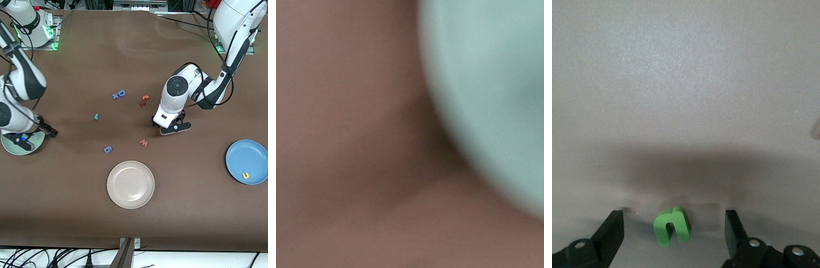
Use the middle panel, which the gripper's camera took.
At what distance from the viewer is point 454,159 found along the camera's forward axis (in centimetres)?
21.9

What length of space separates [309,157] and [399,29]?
0.233 ft

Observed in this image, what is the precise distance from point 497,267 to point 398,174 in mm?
75

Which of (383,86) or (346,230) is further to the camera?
(346,230)

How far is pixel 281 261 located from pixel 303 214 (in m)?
0.028

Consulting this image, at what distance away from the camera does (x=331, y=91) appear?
8.06 inches

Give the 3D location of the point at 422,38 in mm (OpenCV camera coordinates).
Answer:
(6, -41, 199)

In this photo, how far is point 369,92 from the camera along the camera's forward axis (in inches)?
8.10

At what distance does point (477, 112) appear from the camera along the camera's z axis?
196mm

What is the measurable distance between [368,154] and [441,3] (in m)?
0.078

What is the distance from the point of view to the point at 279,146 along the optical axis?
21.2cm

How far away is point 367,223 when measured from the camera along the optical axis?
0.745 feet

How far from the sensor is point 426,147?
216 mm

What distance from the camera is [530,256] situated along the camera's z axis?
0.240 m

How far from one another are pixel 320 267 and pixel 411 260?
0.149 feet

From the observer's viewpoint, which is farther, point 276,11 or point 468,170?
point 468,170

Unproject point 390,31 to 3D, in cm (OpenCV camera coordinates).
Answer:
(-0.8, -4.3, 19.8)

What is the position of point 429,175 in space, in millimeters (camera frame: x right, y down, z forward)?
(10, 20, 220)

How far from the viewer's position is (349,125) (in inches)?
8.27

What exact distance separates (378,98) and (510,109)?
5.9 centimetres
